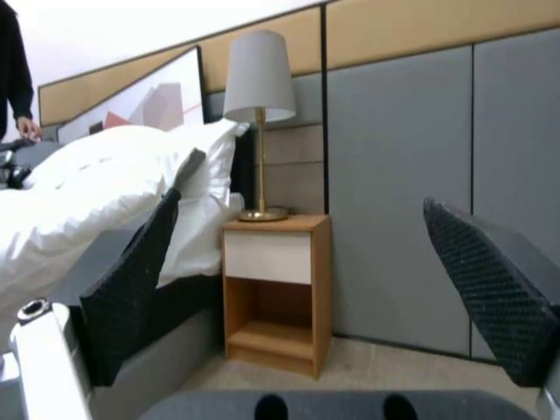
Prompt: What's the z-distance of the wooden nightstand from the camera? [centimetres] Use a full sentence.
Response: By my estimate, the wooden nightstand is 107.1 cm from the camera.

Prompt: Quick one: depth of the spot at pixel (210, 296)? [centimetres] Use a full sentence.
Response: The spot at pixel (210, 296) is at a depth of 119.5 cm.

